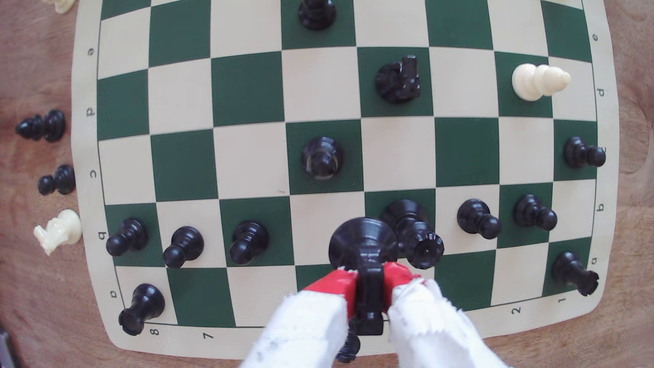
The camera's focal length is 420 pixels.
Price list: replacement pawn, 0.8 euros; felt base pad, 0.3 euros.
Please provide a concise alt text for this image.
A gripper handles a black chess piece over a chessboard, viewed from above.

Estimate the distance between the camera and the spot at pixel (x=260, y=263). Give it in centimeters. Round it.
21 cm

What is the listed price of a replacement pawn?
0.8 euros

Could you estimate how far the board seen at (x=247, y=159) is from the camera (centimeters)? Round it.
20 cm

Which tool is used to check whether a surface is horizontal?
A spirit level

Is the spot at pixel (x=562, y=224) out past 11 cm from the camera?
yep

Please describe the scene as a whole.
A green and white chessboard with lettered and numbered edges lies on a wooden surface, with mostly black pieces standing on it. A gripper with red and white fingers reaches in from the bottom of the view and holds a black piece. A few black and white pieces rest on the wood to the left of the board.

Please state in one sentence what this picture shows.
The picture shows a gripper with red and white fingers holding a black chess piece above a green and white chessboard.

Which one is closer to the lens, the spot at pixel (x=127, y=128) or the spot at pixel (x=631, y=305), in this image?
the spot at pixel (x=127, y=128)

